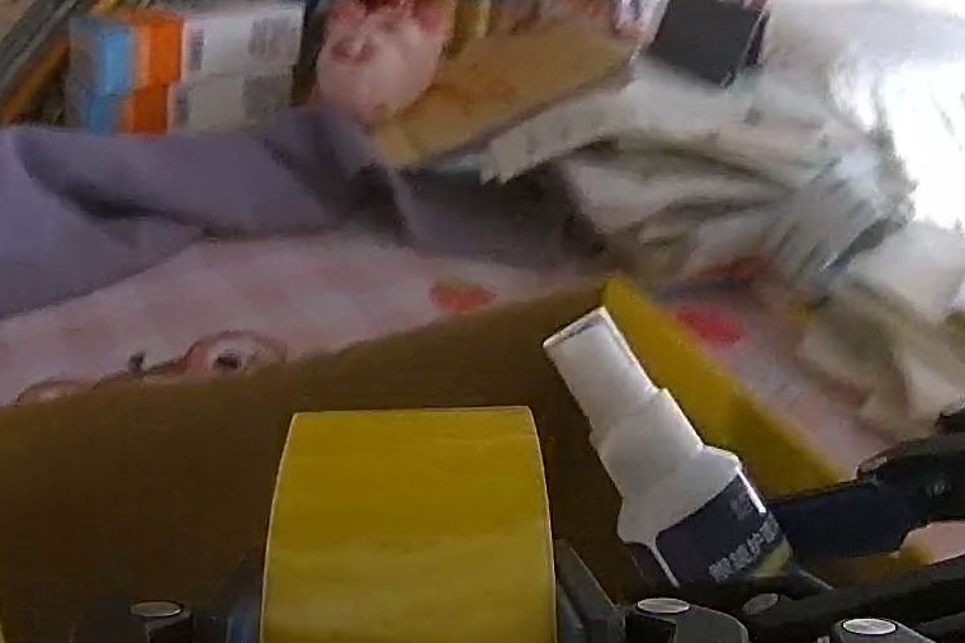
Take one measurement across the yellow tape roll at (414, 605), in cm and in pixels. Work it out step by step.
True size ~ 3.7 cm
Edges: (260, 617), (556, 617)
Size in the image = 556 - 260 = 296 px
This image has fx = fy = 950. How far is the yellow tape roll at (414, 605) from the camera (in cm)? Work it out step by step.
Depth = focal length * true size / size in the image = 950 * 3.7 / 296 = 11.9 cm
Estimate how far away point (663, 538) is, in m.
0.199
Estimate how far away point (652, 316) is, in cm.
32.2
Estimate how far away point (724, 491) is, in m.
0.195
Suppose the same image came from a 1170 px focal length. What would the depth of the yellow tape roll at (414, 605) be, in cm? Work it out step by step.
Depth = focal length * true size / size in the image = 1170 * 3.7 / 296 = 14.6 cm
